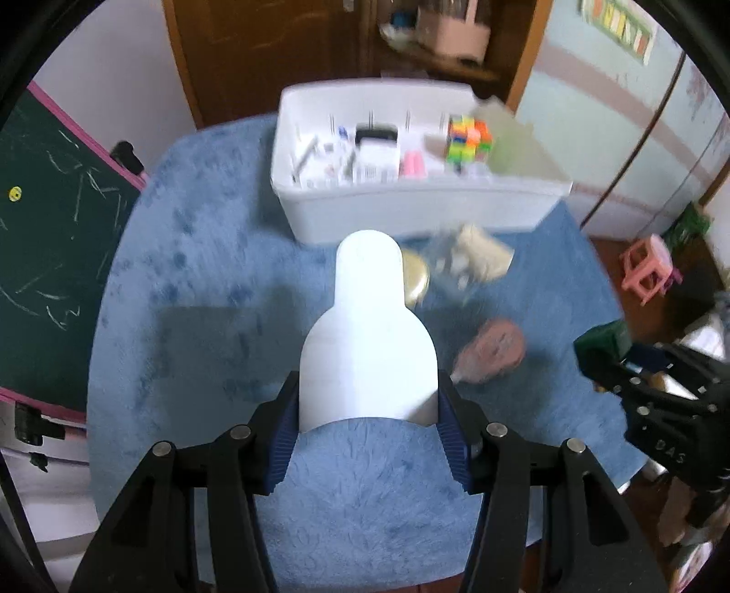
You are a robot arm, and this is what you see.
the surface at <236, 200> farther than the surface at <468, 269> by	46 mm
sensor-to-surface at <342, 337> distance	91 mm
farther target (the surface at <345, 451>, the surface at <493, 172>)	the surface at <493, 172>
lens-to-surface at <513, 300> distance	251 mm
